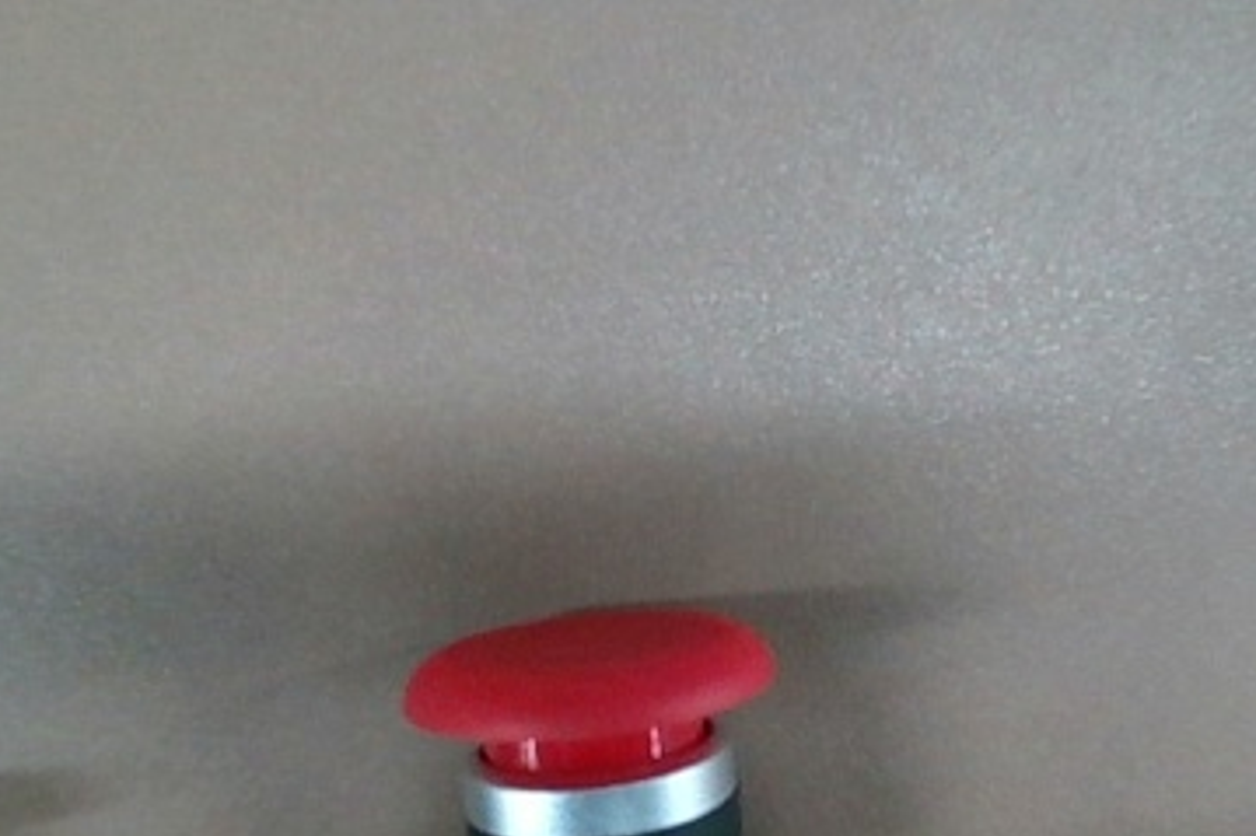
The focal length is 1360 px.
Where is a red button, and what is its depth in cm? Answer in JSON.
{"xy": [607, 690], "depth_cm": 14.1}
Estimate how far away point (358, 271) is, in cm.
15.9
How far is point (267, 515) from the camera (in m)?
0.162
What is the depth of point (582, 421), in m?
0.161
